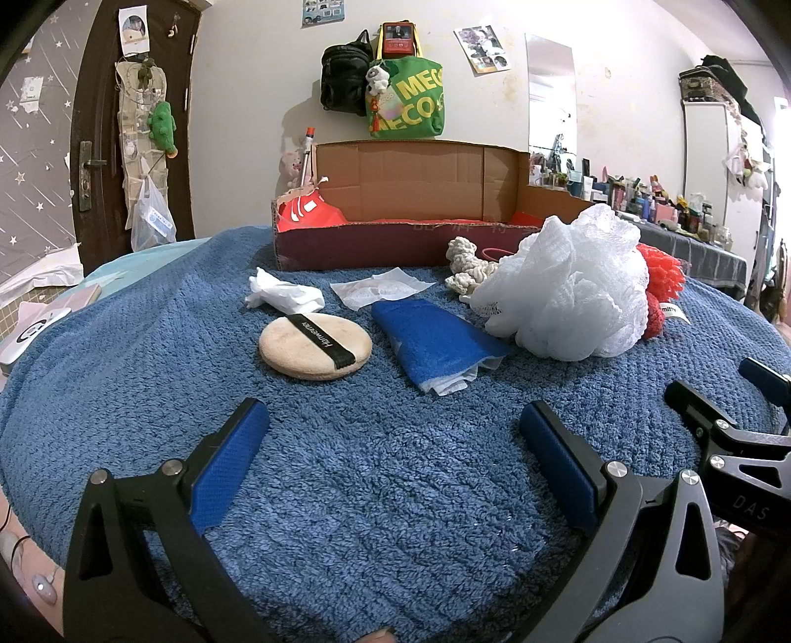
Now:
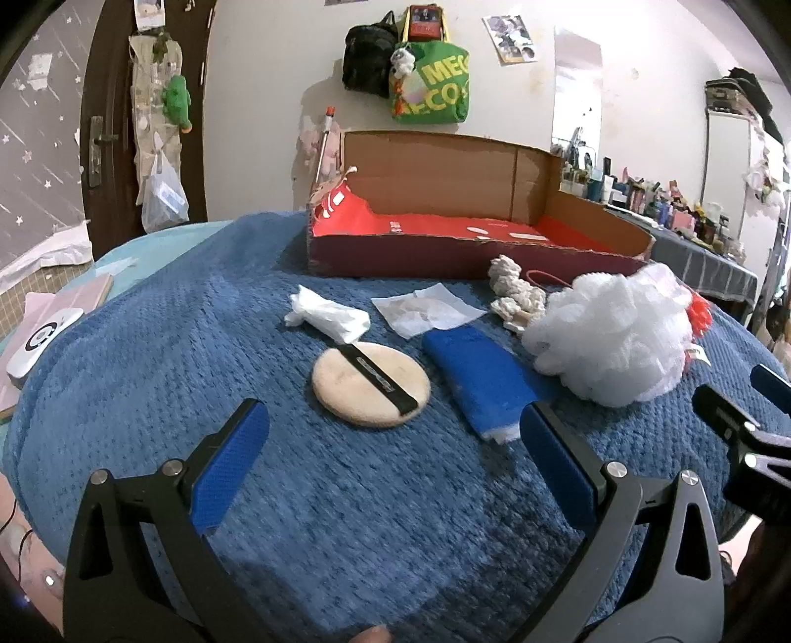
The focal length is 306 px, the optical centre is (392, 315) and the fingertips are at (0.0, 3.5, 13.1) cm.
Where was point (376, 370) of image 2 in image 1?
[318, 331]
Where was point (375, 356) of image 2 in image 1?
[321, 322]
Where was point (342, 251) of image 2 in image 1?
[305, 245]
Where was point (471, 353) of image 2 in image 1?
[416, 316]
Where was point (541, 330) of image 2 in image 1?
[488, 289]
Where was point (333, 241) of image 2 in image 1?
[296, 235]
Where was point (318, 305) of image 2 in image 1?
[274, 285]
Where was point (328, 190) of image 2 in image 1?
[296, 195]
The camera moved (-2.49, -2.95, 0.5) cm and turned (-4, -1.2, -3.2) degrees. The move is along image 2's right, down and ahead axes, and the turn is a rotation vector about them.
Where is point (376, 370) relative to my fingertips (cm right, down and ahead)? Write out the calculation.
In image 1: (318, 331)
Lens distortion: small
Corrected for the turn = (318, 331) rotated by (4, 1.2, 3.2) degrees = (325, 306)
Parallax in y = 306 - 370 = -64 px
Pixels from centre = 306 - 315 = -9 px
Depth = (focal length × move down - pixels from centre × move ahead) / parallax = (306 × (-2.95) - (-9) × 0.5) / (-64) = (-902.7 - (-4.5)) / (-64) = -898.2 / (-64) = 14.0 cm
Right of the camera = (x - centre x) × depth / focal length = (376 - 392) × 14.0 / 306 = -0.7 cm
Down from the camera = (y - centre y) × depth / focal length = (370 - 315) × 14.0 / 306 = 2.5 cm
Offset = (right, down, depth) - fingertips = (-0.7, 2.5, 14.0) - (0.0, 3.5, 13.1) = (-0.7, -1.0, 0.9) cm
If I closed now, would that point be between the fingertips? maybe
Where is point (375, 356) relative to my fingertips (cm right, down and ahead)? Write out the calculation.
In image 1: (321, 322)
Lens distortion: small
Corrected for the turn = (321, 322) rotated by (4, 1.2, 3.2) degrees = (328, 297)
Parallax in y = 297 - 356 = -59 px
Pixels from centre = 297 - 315 = -18 px
Depth = (focal length × move down - pixels from centre × move ahead) / parallax = (306 × (-2.95) - (-18) × 0.5) / (-59) = (-902.7 - (-9)) / (-59) = -893.7 / (-59) = 15.1 cm
Right of the camera = (x - centre x) × depth / focal length = (375 - 392) × 15.1 / 306 = -0.8 cm
Down from the camera = (y - centre y) × depth / focal length = (356 - 315) × 15.1 / 306 = 2.0 cm
Offset = (right, down, depth) - fingertips = (-0.8, 2.0, 15.1) - (0.0, 3.5, 13.1) = (-0.8, -1.5, 2.0) cm
If I closed now, would that point be between the fingertips? no
